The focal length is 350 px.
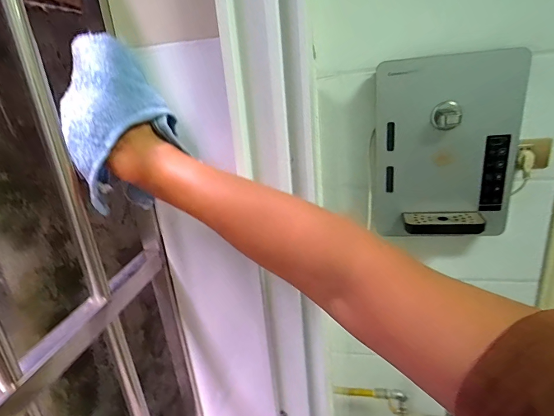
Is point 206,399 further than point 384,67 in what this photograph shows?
No

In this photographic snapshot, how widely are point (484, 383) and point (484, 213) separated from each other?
2.472ft

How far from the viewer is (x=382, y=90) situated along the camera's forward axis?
0.81 m

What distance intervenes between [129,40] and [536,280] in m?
1.10

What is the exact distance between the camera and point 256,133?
1.189 feet

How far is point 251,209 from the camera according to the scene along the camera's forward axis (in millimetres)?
306

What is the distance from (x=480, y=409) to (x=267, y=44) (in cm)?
30.7

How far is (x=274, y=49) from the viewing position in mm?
316

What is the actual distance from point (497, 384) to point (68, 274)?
3.623 ft

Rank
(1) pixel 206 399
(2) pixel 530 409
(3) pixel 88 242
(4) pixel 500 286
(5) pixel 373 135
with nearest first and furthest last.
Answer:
(2) pixel 530 409 → (3) pixel 88 242 → (1) pixel 206 399 → (5) pixel 373 135 → (4) pixel 500 286

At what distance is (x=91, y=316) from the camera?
1.119 feet

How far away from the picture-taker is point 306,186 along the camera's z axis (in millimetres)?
362

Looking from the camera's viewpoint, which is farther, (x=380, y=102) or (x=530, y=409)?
(x=380, y=102)

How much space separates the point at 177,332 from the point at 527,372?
0.43 metres

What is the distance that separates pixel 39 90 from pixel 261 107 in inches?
7.44

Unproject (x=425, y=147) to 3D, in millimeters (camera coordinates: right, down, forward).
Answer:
(352, -144, 836)

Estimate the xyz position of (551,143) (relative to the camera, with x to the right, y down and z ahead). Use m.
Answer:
(0.620, -0.146, 0.801)

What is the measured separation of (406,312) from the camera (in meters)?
0.23

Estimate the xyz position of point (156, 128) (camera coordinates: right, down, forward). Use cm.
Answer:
(-12.4, -8.1, 36.3)

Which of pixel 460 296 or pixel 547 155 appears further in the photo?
pixel 547 155

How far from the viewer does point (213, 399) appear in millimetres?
537

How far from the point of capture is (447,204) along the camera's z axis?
0.88 meters

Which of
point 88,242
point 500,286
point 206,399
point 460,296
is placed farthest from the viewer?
point 500,286
